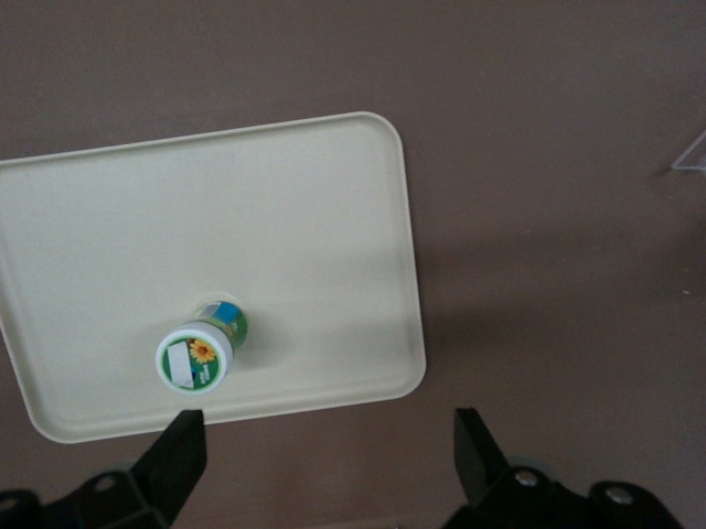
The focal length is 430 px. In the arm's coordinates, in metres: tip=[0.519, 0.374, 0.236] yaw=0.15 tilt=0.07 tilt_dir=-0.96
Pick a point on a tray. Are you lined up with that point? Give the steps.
Tray: at (280, 220)
Going straight down, the gripper lands at: (340, 273)
Offset right in the picture ≈ -0.053 m
Offset up in the picture ≈ 0.050 m
Picture right, in the arm's axes = (cos(yaw), sin(yaw)) = (cos(0.15), sin(0.15)) = (0.989, 0.149)
Picture up, in the arm's axes = (-sin(yaw), cos(yaw)) = (-0.149, 0.989)
Move = offset right × picture right + offset up × picture up = -0.053 × (0.989, 0.149) + 0.050 × (-0.149, 0.989) = (-0.060, 0.042) m
New position = tip + move = (0.519, 0.374) + (-0.060, 0.042) = (0.459, 0.416) m
Distance to move = √((-0.060)² + 0.042²) = 0.073 m
Lined up (within 0.02 m)? 0.073 ≥ 0.02, so no
